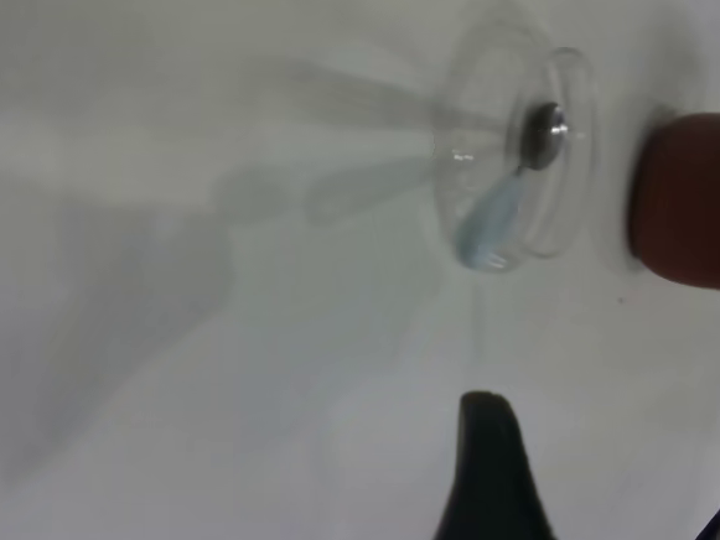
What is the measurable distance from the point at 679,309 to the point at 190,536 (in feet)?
1.385

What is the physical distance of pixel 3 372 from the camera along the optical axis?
0.487 feet

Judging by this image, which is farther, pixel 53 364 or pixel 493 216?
pixel 493 216

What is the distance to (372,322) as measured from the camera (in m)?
0.241

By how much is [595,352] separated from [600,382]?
0.081ft

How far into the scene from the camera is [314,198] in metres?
0.209

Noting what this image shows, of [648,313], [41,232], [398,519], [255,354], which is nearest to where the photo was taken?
[41,232]

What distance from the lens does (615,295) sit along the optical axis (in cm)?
41.5

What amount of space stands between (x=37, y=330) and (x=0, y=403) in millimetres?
15

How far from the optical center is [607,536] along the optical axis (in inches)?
19.55

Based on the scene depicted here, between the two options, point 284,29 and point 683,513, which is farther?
point 683,513

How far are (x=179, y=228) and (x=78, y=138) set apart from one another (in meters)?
0.032

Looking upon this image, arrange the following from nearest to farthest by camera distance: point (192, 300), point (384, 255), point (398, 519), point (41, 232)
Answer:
point (41, 232) → point (192, 300) → point (384, 255) → point (398, 519)

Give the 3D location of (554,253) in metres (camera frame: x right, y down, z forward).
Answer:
(0.087, -0.008, 0.340)

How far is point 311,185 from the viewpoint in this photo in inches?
8.17

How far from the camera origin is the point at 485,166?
27.8 cm

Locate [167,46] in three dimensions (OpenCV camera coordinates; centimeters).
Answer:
(-4.1, -4.8, 16.5)

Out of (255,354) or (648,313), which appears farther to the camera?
(648,313)

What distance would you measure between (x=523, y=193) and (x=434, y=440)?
0.341 feet

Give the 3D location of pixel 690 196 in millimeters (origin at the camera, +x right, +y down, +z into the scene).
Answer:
(163, -36, 376)

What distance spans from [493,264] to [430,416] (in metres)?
0.065

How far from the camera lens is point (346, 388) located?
23.6 cm

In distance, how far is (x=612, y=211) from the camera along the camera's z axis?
38.6cm
